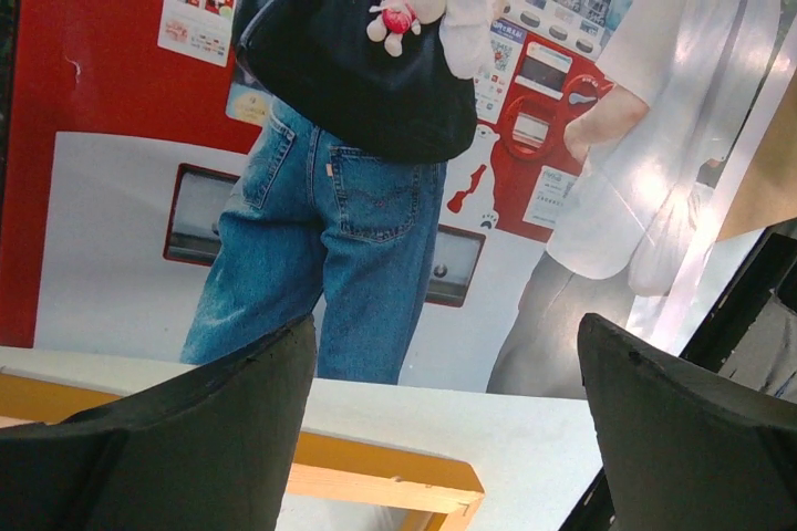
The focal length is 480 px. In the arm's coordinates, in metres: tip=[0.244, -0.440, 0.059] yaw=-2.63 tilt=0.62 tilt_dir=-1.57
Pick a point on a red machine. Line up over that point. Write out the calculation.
Red machine: at (79, 133)
Where the gripper would land: (412, 283)
Gap right in the image ~ -0.095 m
Gap up in the image ~ 0.059 m
Image right, in the arm's axes = (cos(yaw), sin(yaw)) = (cos(-2.63), sin(-2.63)) = (-0.872, -0.490)
Image up, in the arm's axes = (-sin(yaw), cos(yaw)) = (0.490, -0.872)
Move = gap right * image right + gap up * image up = -0.095 * (-0.872, -0.490) + 0.059 * (0.490, -0.872) = (0.112, -0.005) m
Goal = tip + move = (0.244, -0.440) + (0.112, -0.005) = (0.356, -0.445) m
Distance to move = sqrt(0.112**2 + (-0.005)**2) = 0.112 m
Lined up before moving (within 0.02 m)? 0.112 >= 0.02, so no
